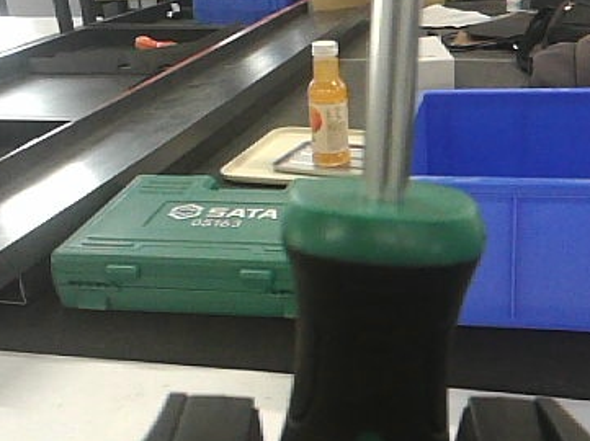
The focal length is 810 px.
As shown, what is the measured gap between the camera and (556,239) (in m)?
0.763

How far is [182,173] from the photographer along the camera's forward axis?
1.325 meters

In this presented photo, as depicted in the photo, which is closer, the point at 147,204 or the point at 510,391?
the point at 510,391

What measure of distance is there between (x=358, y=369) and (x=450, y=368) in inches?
29.09

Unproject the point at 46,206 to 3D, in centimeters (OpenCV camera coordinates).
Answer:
(-35.2, -1.9, 119.7)

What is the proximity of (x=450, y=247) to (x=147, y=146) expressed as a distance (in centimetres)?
137.7

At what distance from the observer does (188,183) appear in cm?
109.6

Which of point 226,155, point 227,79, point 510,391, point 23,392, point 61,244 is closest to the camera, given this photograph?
point 510,391

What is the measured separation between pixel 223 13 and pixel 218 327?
2.503 meters

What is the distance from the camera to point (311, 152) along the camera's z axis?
138.1 cm

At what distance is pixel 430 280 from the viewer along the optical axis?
9.0 centimetres

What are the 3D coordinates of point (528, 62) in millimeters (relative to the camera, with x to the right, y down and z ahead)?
(547, -370, 1870)

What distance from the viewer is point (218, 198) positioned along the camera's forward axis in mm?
1041

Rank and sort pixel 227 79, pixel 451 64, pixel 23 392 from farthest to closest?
pixel 227 79
pixel 451 64
pixel 23 392

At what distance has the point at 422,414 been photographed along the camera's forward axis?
9.9cm

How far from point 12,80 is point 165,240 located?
191.4 centimetres

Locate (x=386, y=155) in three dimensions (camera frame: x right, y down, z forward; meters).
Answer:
(0.010, -0.007, 0.089)

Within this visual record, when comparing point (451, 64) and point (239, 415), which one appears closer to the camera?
point (239, 415)

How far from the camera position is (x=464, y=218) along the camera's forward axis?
0.090 meters

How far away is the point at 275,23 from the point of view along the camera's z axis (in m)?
2.494

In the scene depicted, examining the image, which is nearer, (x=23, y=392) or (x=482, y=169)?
(x=23, y=392)

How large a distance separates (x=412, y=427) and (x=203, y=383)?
30.70 inches

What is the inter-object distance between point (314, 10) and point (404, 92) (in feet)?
8.923
